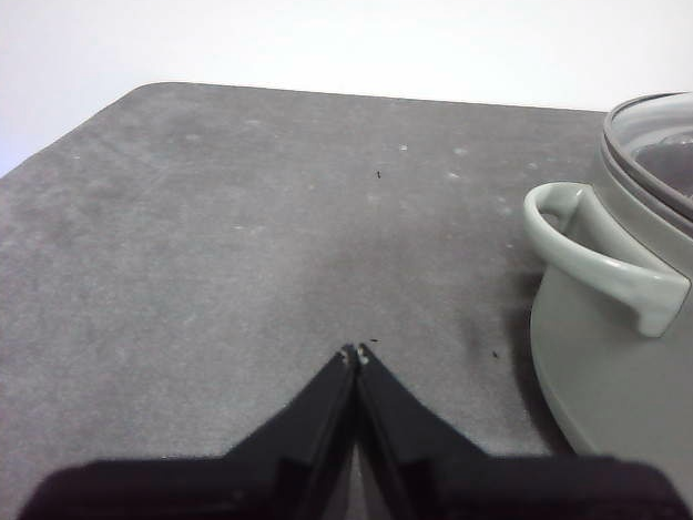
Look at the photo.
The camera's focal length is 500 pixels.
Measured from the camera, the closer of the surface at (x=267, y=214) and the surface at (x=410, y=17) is the surface at (x=267, y=214).
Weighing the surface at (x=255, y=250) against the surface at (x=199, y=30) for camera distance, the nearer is the surface at (x=255, y=250).
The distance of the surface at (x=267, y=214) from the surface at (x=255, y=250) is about 5.5cm.
